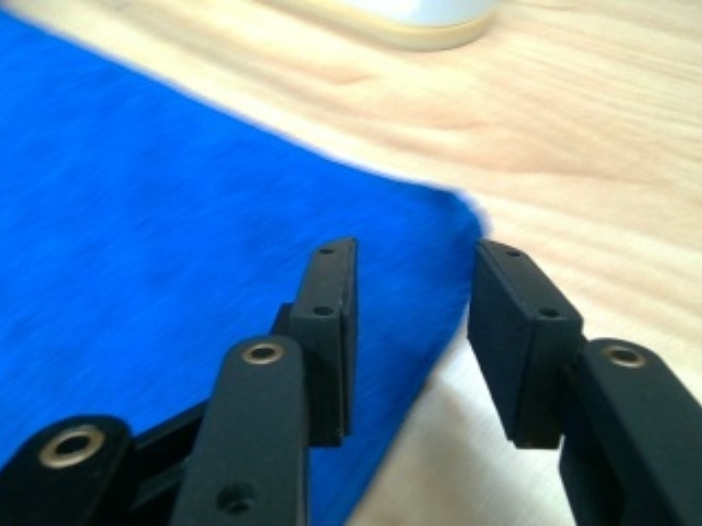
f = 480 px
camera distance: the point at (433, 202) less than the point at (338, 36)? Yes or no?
Yes.
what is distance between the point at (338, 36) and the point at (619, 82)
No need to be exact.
approx 12 cm
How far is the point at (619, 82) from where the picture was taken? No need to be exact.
I'd say 19 cm.
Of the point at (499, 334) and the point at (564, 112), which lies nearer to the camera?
Going with the point at (499, 334).
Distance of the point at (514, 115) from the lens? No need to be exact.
It's 18 cm away.
